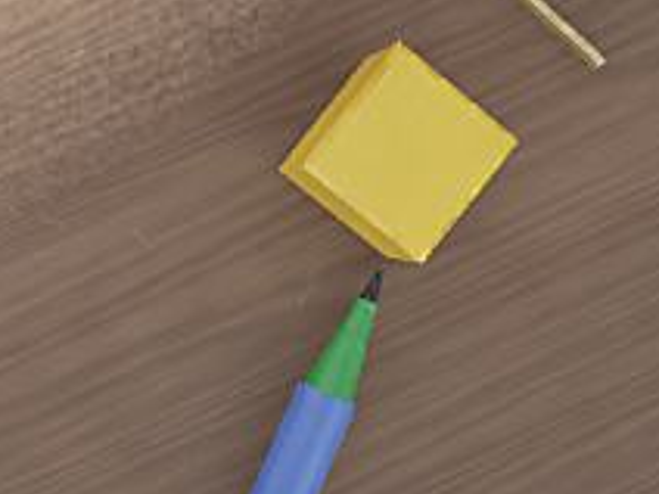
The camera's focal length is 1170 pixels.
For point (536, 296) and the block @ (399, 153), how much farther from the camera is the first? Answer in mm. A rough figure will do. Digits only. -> 36
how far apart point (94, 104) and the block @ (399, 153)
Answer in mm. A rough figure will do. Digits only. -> 62
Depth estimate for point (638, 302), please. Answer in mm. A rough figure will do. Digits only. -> 250
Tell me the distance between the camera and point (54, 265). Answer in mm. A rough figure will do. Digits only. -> 227
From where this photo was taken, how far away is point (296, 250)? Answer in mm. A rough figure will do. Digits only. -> 236
